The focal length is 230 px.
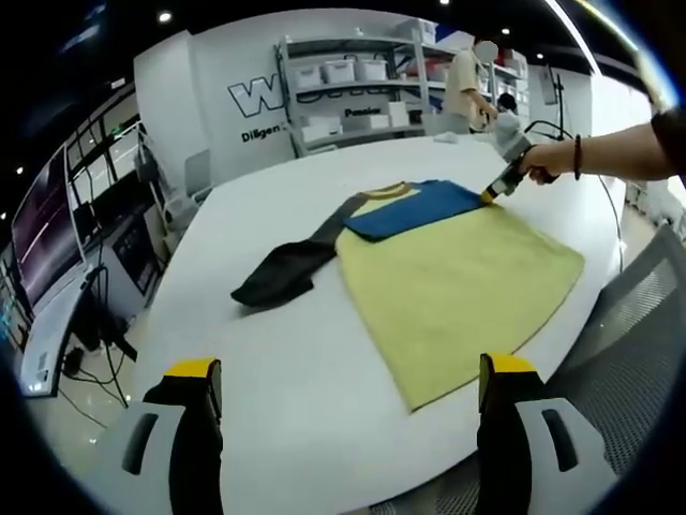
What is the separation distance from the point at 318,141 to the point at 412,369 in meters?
2.118

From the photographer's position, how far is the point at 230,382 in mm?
188

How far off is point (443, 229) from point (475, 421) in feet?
0.948

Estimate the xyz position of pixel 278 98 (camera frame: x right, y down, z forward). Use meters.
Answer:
(-0.801, -1.823, 2.047)

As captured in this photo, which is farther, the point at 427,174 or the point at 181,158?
the point at 181,158

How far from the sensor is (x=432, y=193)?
457mm

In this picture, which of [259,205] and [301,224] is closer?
[301,224]

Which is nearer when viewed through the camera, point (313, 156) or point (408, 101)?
point (313, 156)

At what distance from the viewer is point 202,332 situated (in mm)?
246

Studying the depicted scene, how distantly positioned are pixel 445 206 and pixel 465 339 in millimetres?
287

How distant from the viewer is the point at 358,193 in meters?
0.503

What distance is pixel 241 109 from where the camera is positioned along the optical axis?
1.949 m

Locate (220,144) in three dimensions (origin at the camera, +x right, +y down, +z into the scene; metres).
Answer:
(-1.434, -1.269, 2.027)

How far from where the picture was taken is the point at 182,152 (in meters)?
1.678

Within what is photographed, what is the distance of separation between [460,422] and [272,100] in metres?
2.869

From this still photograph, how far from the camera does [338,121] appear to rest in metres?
2.157

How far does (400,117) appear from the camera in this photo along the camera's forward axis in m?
2.181

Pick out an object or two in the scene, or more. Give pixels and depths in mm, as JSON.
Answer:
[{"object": "smooth white table", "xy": [268, 365], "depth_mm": 204}]
